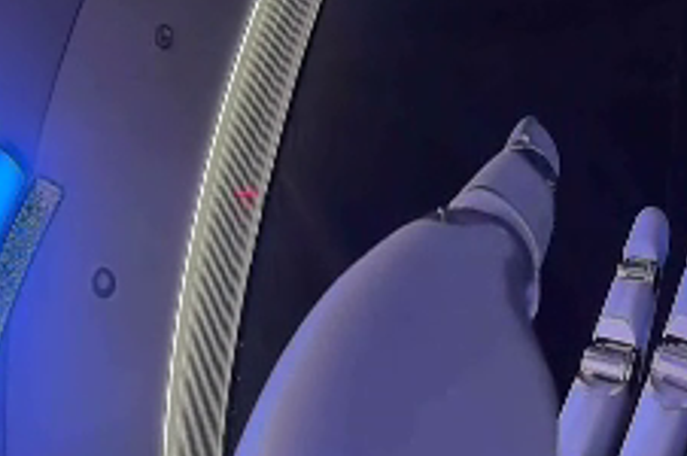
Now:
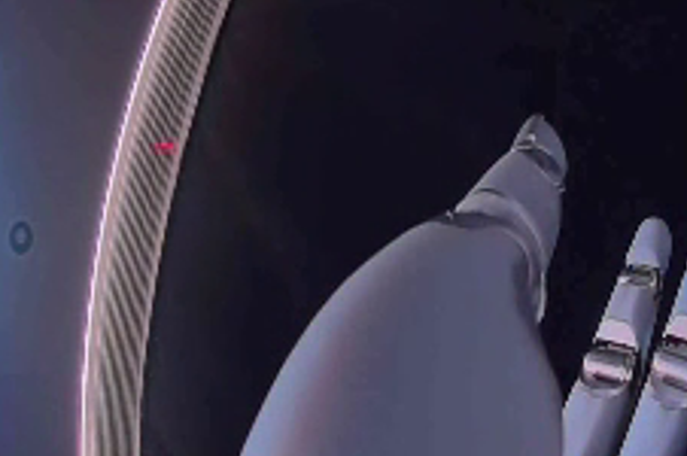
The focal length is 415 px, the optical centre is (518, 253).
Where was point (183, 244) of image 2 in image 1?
[267, 294]
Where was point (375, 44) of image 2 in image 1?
[465, 99]
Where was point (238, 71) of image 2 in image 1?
[318, 122]
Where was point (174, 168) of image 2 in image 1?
[256, 216]
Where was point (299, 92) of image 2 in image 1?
[385, 147]
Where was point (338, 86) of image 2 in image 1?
[428, 143]
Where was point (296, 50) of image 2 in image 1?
[379, 103]
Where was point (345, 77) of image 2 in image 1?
[434, 133]
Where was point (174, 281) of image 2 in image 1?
[258, 330]
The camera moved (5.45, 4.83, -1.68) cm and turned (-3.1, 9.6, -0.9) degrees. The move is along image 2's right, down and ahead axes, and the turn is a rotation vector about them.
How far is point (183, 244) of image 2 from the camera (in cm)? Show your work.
In image 1: (267, 294)
Lens distortion: too large to triangulate
Depth ≈ 94.0 cm
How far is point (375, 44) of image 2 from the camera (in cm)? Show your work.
In image 1: (465, 99)
Lens distortion: too large to triangulate
Depth ≈ 73.6 cm
